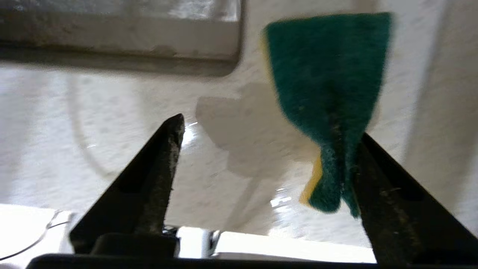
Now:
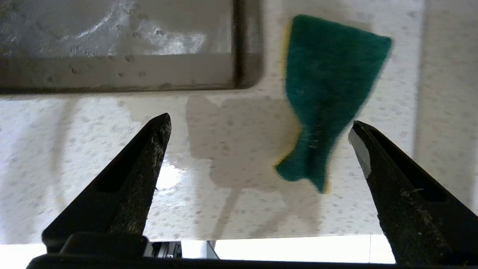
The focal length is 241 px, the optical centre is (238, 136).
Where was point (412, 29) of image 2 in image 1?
[431, 22]
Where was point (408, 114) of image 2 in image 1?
[404, 124]
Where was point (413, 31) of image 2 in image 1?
[431, 24]
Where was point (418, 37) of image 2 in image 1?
[436, 32]
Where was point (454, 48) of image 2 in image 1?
out of view
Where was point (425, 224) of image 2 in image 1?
on the gripper
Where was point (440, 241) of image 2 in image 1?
on the gripper
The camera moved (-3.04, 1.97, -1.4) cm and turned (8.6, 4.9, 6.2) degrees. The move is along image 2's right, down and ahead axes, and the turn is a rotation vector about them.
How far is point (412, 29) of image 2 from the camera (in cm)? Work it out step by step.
Match in image 1: (431, 22)
Lens distortion: too large to triangulate
Estimated depth ≈ 15.7 cm
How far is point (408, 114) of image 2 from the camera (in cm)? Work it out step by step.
Match in image 1: (404, 124)
Lens distortion: small
Without the rotation = (404, 124) rotated by (-8.6, -4.9, -6.2) degrees = (375, 144)
Shift in x = 375 - 408 = -33 px
Pixels from centre = 375 - 238 = 137 px
Depth = (focal length · move right - pixels from centre · move ahead) / shift = (241 · (-3.04) - 137 · (-1.4)) / (-33) = (-732.64 - (-191.8)) / (-33) = -540.84 / (-33) = 16.4 cm
